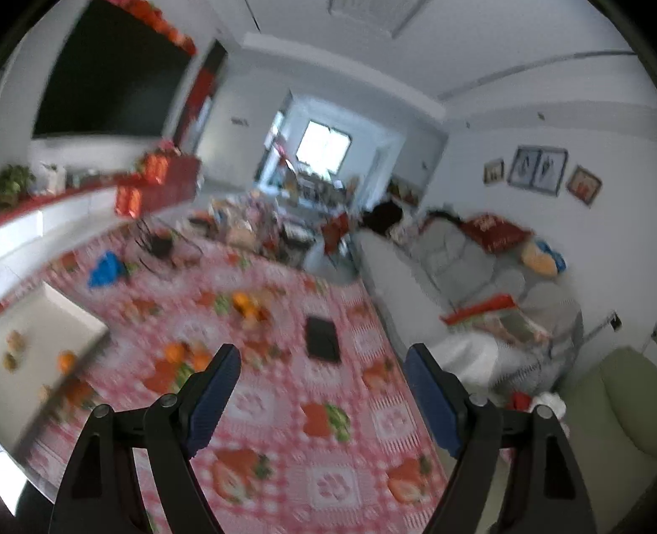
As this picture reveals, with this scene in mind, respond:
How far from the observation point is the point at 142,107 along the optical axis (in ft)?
5.52

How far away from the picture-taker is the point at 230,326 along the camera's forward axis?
0.49 metres

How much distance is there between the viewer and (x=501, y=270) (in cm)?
153.3

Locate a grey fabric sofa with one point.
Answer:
(467, 262)

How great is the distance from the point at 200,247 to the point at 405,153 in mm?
4735

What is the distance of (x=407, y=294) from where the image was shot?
152.4 centimetres

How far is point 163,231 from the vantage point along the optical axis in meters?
0.71

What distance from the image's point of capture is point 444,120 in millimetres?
3031

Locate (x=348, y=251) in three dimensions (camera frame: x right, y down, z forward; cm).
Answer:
(24.2, -19.6, 320.3)

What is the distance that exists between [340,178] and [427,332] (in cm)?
528.7

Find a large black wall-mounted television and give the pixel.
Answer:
(107,73)

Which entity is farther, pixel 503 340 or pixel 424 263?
pixel 424 263

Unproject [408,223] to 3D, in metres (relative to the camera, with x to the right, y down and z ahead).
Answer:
(0.952, -0.525, 2.966)

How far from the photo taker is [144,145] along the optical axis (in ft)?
6.97

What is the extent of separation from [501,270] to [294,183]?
16.288ft

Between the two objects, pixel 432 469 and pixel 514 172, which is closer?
pixel 432 469

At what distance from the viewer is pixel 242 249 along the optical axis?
1.06 meters

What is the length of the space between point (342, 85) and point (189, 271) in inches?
158.97

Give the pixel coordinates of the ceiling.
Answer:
[413,35]

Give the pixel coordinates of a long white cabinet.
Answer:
(56, 220)

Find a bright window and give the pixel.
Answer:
[323, 151]

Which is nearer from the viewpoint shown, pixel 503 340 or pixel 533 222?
pixel 503 340
